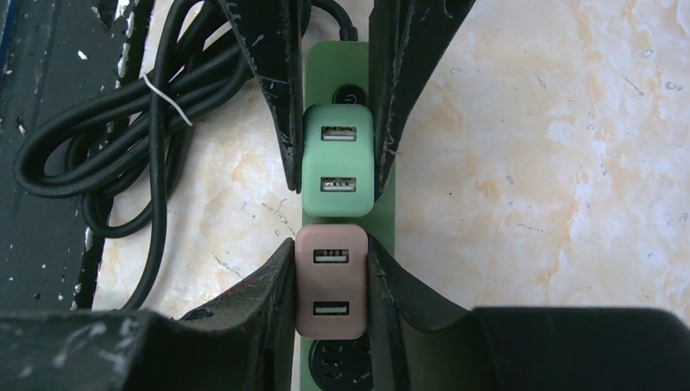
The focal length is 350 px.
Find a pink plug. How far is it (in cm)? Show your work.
Location: (331, 281)
Endpoints: (331, 224), (331, 339)
Apparent span = 339 - 224 = 115 px
Real span ~ 3.9 cm
Distance = focal length * real span / apparent span = 350 * 3.9 / 115 = 11.9 cm
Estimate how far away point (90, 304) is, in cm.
19.2
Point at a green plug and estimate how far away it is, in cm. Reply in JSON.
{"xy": [337, 163], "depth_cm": 12.2}
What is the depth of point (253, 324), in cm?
6.5
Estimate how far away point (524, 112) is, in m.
0.206
